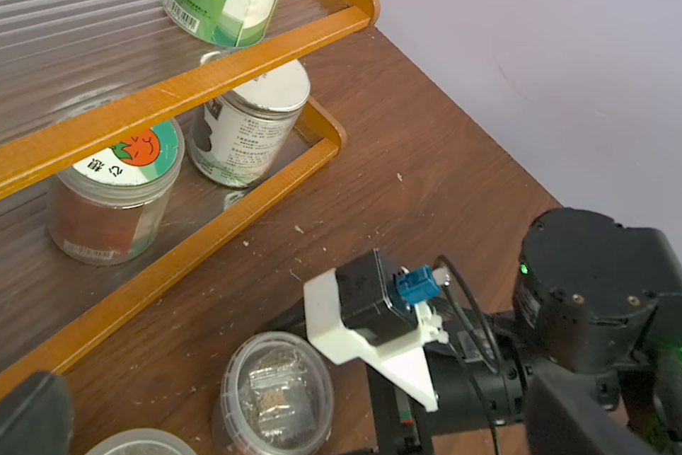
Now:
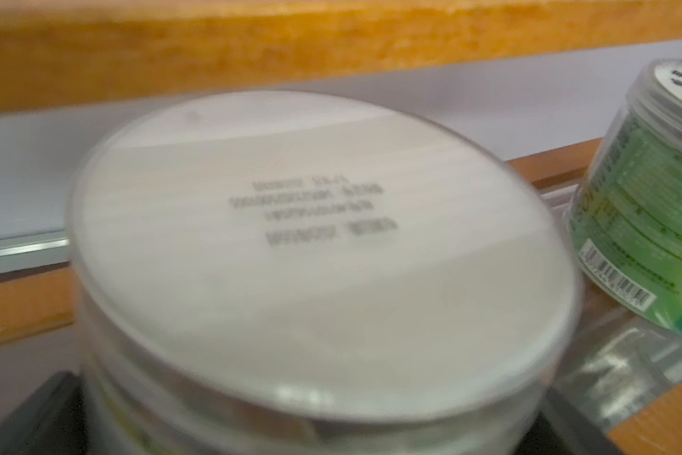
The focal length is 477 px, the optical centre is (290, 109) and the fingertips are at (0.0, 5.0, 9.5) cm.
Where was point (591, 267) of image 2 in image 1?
[168, 8]
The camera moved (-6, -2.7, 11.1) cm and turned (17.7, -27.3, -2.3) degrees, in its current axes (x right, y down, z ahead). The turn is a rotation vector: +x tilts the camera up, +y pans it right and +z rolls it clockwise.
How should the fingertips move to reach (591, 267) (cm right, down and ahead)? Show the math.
Same point in image 1: (168, 8)
Lens distortion: small
Without the rotation = (168, 8) rotated by (-17.7, 27.3, 2.3) degrees = (403, 160)
Parallax in x = 403 - 591 = -188 px
Pixels from centre = 403 - 290 = 113 px
Depth = (focal length * move right - pixels from centre * move ahead) / parallax = (477 * (-6) - 113 * 11.1) / (-188) = (-2862 - 1254.3) / (-188) = -4116.3 / (-188) = 21.9 cm
Right of the camera ~ 13.8 cm
Down from the camera ~ 6.7 cm
From the fingertips = (right, down, depth) - fingertips = (13.8, 6.7, 21.9) - (0.0, 5.0, 9.5) = (13.8, 1.7, 12.4) cm
If I closed now, would that point be between the fingertips? no
